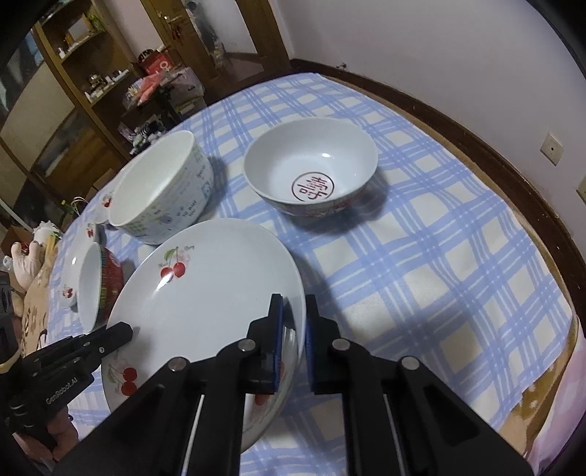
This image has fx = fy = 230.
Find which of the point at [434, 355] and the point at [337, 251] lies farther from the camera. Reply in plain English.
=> The point at [337, 251], it's more distant.
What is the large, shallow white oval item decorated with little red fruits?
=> It is a serving dish or platter.
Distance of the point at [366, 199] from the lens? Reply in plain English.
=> Roughly 19.8 centimetres from the viewpoint.
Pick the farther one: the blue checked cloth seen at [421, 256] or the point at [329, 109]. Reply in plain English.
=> My answer is the point at [329, 109].
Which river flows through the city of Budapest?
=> The Danube flows through Budapest.
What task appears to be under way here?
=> Handling dishes on a table.
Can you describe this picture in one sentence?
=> A black gripper reaches over a table with a blue and white checked covering, where white dishes with printed designs are set out.
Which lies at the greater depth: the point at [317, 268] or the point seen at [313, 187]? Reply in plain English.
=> The point seen at [313, 187] is further.
